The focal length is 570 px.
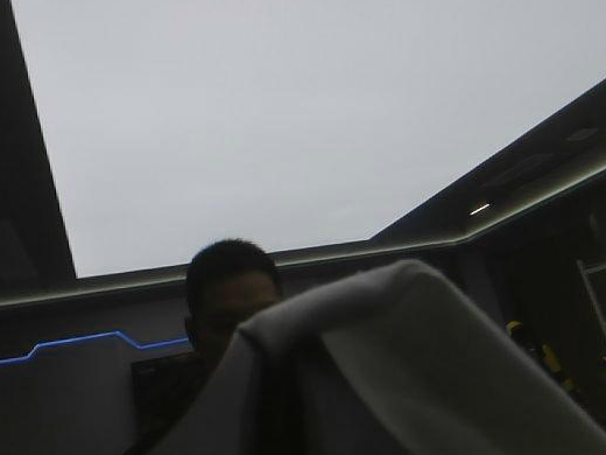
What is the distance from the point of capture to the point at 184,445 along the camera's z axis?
7.6 centimetres

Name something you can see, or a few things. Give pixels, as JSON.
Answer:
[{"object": "T-shirt", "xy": [421, 410]}]

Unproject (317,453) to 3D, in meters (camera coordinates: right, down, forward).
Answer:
(0.002, 0.029, 0.075)

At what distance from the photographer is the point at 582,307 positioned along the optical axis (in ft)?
13.18

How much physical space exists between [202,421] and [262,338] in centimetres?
2.9

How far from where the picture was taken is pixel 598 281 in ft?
12.98

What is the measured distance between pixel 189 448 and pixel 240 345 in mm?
32

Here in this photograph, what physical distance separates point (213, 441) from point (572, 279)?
440.8 cm

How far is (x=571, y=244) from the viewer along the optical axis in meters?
4.08

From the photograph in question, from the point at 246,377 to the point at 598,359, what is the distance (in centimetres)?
438.5

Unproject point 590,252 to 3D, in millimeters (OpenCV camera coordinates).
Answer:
(1923, 167, 4005)

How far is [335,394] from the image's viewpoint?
90 mm

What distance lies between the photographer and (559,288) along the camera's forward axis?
411.2 centimetres

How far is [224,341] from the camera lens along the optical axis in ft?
2.31

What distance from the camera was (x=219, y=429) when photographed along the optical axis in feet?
0.26
